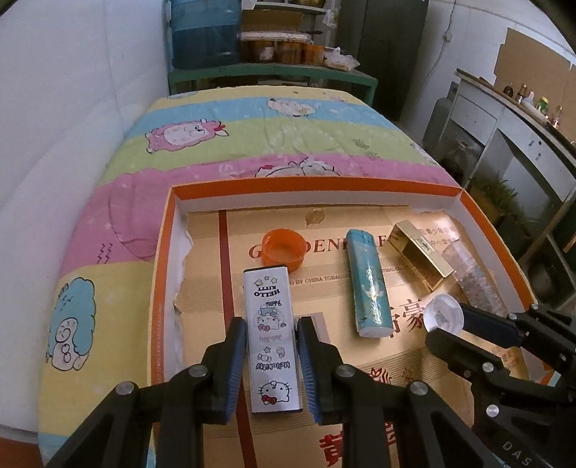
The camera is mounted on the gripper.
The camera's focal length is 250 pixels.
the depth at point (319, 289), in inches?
Roughly 6.1 inches.
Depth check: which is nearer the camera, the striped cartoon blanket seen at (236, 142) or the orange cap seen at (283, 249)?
The orange cap is nearer.
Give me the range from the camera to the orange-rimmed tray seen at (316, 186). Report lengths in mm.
That's 195 millimetres.
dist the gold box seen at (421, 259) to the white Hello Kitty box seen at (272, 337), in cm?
Looks like 12.8 centimetres.
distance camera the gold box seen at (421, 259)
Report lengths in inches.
Somewhere near 6.6 inches.
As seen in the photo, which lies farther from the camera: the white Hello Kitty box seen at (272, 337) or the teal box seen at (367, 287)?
The more distant is the teal box.
